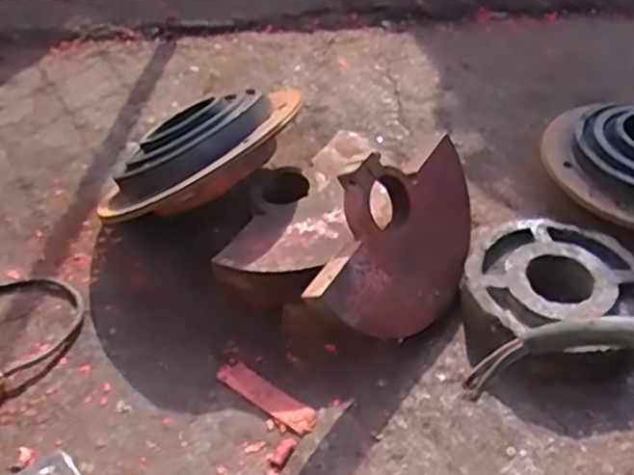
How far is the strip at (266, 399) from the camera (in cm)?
86.1
